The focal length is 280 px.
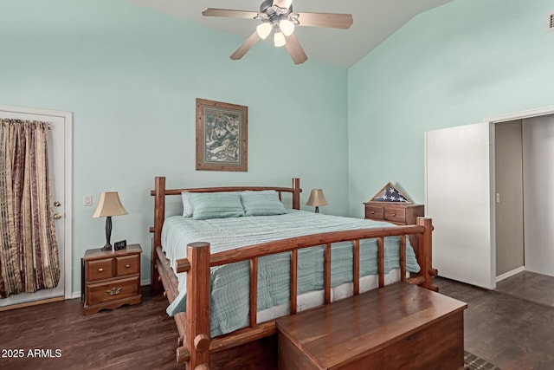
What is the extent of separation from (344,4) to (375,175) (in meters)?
2.55

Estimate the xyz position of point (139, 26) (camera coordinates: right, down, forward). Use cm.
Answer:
(-164, -189, 329)

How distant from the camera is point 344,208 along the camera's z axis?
510 centimetres

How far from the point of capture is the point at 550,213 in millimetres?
3650

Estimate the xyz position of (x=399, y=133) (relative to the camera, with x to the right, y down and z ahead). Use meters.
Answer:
(1.90, -0.79, 4.29)

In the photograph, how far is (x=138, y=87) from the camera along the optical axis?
3289mm

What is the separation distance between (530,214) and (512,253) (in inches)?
24.8

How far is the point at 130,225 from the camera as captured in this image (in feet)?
10.7

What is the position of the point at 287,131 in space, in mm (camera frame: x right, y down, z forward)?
(173, -859, 4414)

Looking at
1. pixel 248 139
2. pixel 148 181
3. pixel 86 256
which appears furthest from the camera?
pixel 248 139

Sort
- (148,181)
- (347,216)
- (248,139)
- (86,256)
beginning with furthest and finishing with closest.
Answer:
(347,216) → (248,139) → (148,181) → (86,256)

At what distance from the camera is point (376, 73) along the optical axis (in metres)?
4.61

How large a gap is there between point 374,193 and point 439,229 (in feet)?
4.03

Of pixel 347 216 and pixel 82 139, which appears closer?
pixel 82 139

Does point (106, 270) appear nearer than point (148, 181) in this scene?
Yes

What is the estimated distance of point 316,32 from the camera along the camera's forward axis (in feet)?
13.3

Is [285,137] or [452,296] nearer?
[452,296]

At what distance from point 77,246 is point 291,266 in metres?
2.62

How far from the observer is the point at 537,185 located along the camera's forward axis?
376 cm

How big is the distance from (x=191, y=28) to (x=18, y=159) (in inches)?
96.7

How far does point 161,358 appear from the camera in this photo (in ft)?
6.24

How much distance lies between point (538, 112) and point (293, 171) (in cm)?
298

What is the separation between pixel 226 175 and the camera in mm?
3875
